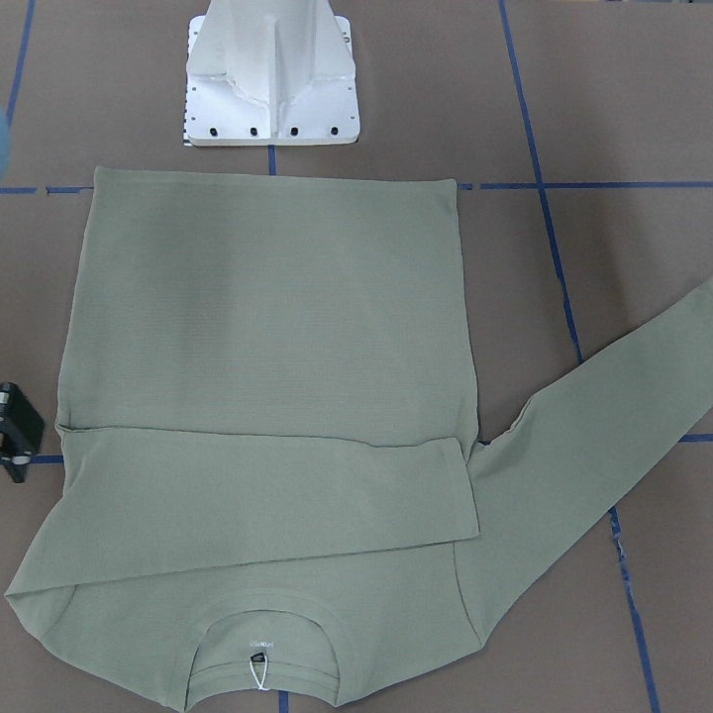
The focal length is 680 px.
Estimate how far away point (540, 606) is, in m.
0.770
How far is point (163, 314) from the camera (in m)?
0.905
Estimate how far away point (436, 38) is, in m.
1.137
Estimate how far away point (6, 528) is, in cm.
78.2
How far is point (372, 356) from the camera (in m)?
0.889
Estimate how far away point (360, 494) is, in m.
0.809
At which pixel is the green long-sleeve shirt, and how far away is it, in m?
(281, 491), 0.808 m
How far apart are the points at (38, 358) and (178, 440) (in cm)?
21.9
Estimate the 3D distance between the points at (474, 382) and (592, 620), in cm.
30.5
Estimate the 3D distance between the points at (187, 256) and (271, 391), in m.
0.233
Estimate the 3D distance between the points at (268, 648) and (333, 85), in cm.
81.6
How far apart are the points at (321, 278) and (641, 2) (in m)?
0.801
